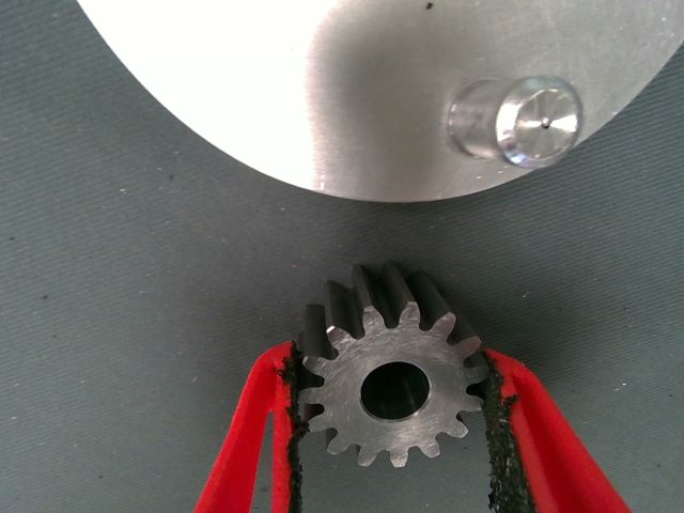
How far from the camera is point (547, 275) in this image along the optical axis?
4.43 inches

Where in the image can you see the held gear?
[391, 387]

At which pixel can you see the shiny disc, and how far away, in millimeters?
[353, 96], 86 millimeters

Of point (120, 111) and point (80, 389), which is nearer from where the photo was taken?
point (120, 111)

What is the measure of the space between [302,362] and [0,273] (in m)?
0.077

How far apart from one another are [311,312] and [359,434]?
3.0 cm

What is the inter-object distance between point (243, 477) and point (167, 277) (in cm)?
5.5

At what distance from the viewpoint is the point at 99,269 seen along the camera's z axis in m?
0.100

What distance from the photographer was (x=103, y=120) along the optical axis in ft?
0.291

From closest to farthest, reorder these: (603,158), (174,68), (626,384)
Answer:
1. (174,68)
2. (603,158)
3. (626,384)

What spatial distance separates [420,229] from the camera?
0.342ft

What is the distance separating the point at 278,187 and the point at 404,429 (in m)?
0.061

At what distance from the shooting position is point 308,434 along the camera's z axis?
122 mm

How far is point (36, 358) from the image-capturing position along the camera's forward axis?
10.6 cm

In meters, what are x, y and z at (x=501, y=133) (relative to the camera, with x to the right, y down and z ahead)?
(0.025, -0.021, 0.068)

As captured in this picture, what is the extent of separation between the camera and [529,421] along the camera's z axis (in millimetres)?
74

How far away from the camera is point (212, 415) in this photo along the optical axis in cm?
11.7

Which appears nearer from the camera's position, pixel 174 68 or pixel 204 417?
pixel 174 68

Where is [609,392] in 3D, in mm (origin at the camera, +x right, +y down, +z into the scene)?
(81, 41, 128)
